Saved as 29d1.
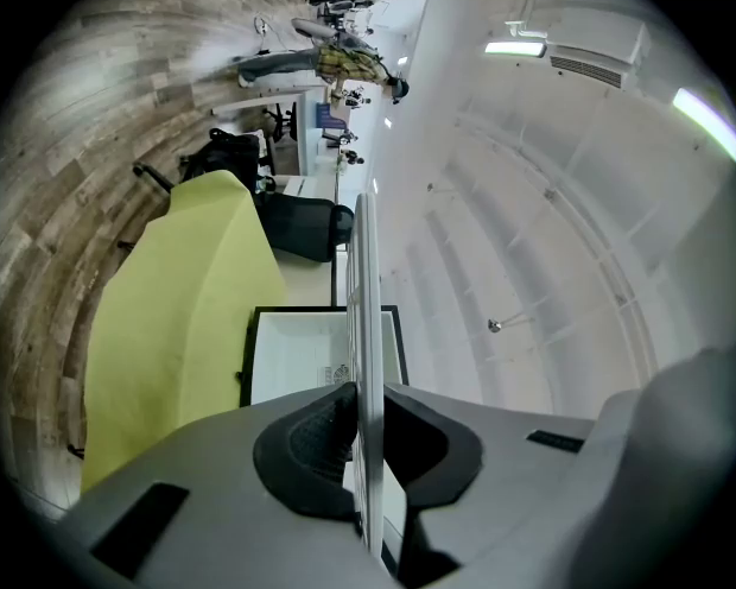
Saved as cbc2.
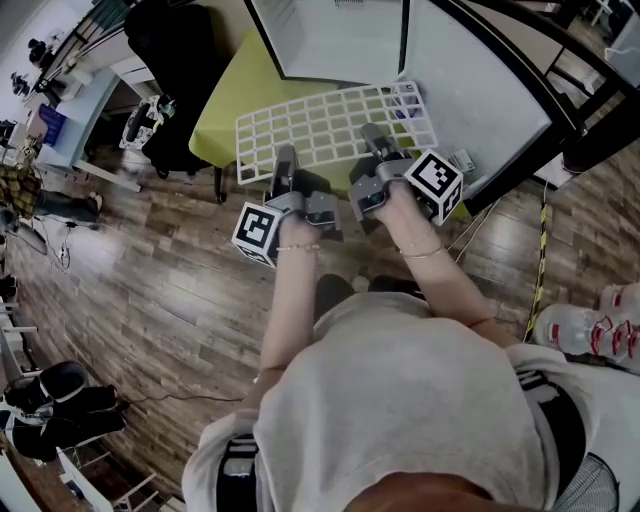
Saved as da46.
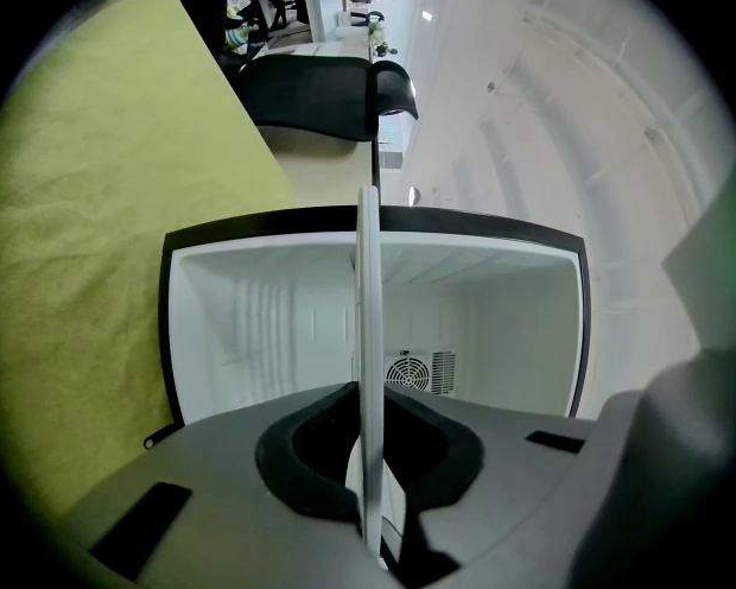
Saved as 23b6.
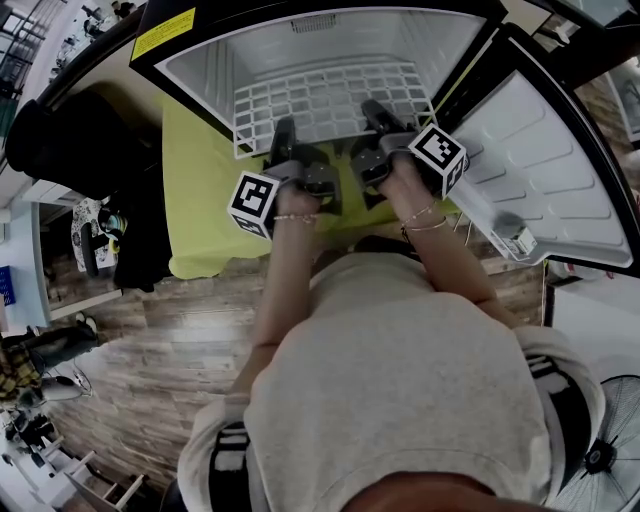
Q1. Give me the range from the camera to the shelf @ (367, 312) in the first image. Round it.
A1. About 0.09 metres.

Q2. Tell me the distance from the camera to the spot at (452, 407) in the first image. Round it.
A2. About 0.07 metres.

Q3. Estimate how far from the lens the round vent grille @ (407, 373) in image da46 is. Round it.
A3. About 0.30 metres.

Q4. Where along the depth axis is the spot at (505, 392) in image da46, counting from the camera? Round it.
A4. About 0.21 metres.

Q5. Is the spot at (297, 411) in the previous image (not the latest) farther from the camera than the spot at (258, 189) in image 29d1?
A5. No.

